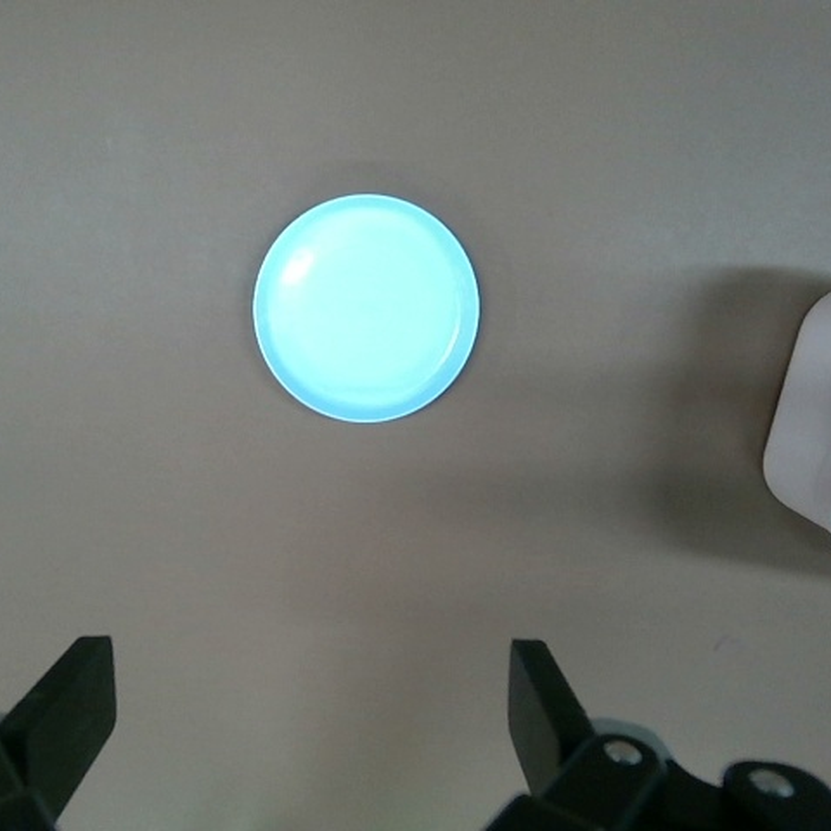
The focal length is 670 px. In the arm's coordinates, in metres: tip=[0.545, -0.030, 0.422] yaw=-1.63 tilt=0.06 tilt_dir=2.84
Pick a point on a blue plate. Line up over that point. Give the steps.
Blue plate: at (366, 307)
Where the gripper would land: (348, 424)
Gap right in the image ≈ 0.018 m
Gap up in the image ≈ 0.100 m
Image right, in the arm's axes = (cos(yaw), sin(yaw)) = (cos(-1.63), sin(-1.63)) = (-0.059, -0.998)
Image up, in the arm's axes = (-sin(yaw), cos(yaw)) = (0.998, -0.059)
Move = gap right × image right + gap up × image up = 0.018 × (-0.059, -0.998) + 0.100 × (0.998, -0.059) = (0.099, -0.024) m
New position = tip + move = (0.545, -0.030) + (0.099, -0.024) = (0.644, -0.054) m
Length of the move = √(0.099² + (-0.024)²) = 0.102 m
Lined up to begin with (within 0.02 m)? 0.102 ≥ 0.02, so no
